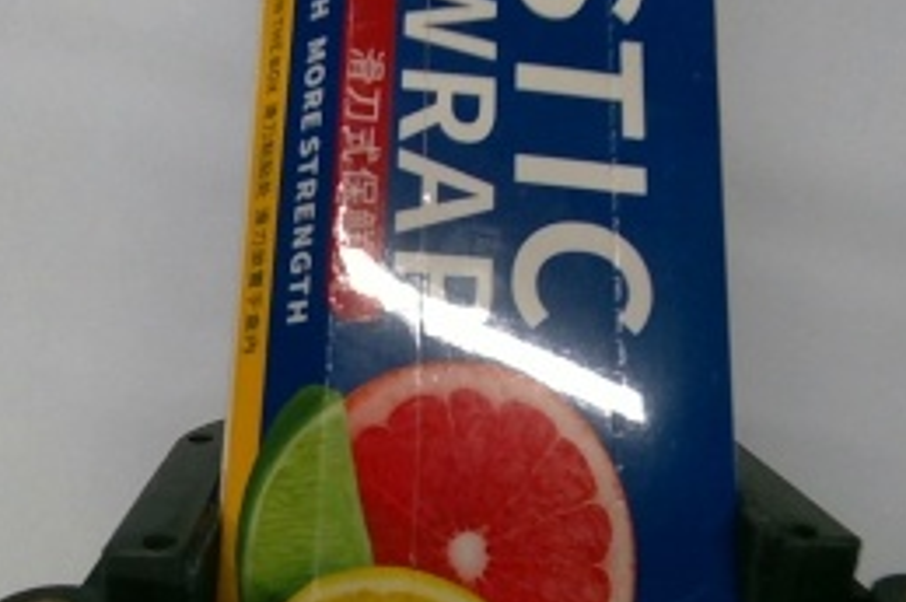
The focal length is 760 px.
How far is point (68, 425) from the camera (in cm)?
14.0
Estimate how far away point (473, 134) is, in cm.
7.8
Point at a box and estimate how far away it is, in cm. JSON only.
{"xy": [494, 344], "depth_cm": 7.5}
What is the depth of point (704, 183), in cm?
7.8
